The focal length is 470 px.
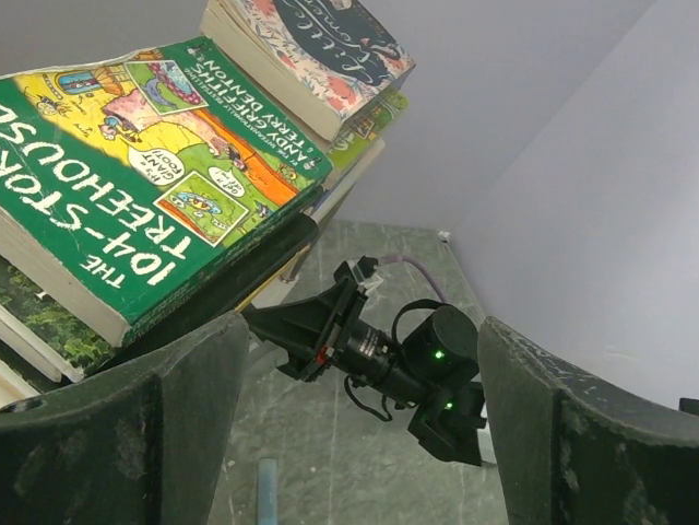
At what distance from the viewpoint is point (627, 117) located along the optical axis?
32.16 inches

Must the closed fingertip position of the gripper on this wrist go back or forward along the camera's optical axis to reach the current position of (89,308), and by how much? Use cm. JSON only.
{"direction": "forward", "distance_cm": 6.4}

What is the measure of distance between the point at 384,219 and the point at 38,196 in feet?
2.894

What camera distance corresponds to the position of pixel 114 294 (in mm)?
212

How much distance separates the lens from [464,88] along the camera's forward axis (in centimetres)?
83.4

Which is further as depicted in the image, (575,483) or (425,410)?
(425,410)

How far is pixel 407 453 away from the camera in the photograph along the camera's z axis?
73.1cm

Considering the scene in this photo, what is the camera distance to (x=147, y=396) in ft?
0.287

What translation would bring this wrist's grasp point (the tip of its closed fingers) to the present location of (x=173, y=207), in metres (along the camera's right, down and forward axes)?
(-0.097, -0.047, 0.105)

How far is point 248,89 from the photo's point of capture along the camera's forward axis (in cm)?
34.4

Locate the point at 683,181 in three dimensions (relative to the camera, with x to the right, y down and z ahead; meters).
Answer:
(0.549, -0.134, 0.733)

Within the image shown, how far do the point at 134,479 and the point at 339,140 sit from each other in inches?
13.61

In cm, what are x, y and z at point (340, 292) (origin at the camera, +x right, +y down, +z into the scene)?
(-0.9, 3.1, 49.3)

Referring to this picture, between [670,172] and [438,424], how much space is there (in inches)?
24.26

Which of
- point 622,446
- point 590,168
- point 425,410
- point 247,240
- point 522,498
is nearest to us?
point 622,446

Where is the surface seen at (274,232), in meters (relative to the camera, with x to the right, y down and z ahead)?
(-0.051, -0.021, 0.333)

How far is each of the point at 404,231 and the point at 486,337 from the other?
0.974 metres

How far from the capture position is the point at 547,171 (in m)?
0.954

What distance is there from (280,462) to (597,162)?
76.1cm

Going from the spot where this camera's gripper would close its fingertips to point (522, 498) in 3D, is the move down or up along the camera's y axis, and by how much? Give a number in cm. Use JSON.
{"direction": "down", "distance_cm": 3.3}

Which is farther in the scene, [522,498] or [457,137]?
[457,137]

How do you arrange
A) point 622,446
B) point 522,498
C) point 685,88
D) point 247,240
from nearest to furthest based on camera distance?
point 622,446
point 522,498
point 247,240
point 685,88

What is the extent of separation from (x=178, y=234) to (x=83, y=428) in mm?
189

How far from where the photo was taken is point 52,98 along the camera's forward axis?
0.248 m

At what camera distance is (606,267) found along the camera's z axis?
0.839 m

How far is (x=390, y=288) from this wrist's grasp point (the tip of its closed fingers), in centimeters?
80.8

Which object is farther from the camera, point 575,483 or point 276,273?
point 276,273
